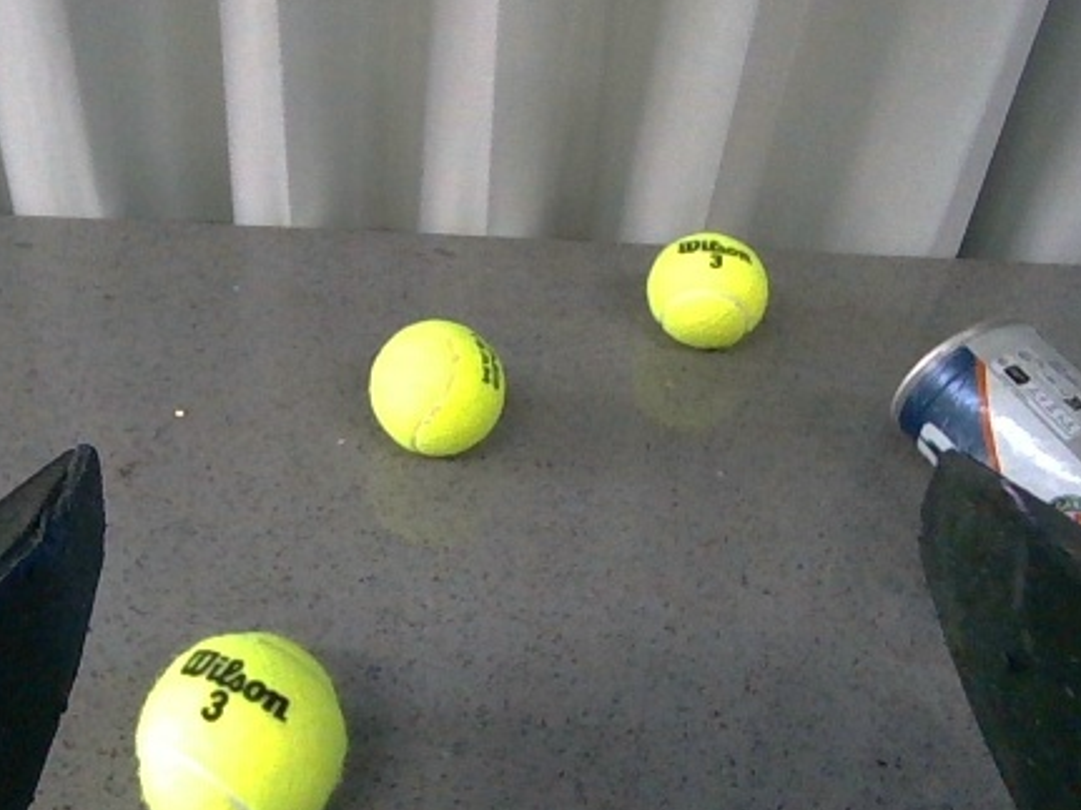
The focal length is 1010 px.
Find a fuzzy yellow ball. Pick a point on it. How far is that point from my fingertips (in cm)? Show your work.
Where the fingertips would meet: pixel (500, 491), depth ≈ 10.2 cm
Fuzzy yellow ball: pixel (242, 746), depth ≈ 30.1 cm
Forward = object depth − fingertip depth = 30.1 − 10.2 = 19.9 cm
Right of the fingertips ≈ -6.1 cm
Down from the fingertips ≈ 11.9 cm
Distance = √(forward² + right² + down²) = √(19.9² + (-6.1)² + 11.9²) = 24.0 cm
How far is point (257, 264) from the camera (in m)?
0.659
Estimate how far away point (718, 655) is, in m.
0.409
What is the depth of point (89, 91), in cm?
64.9
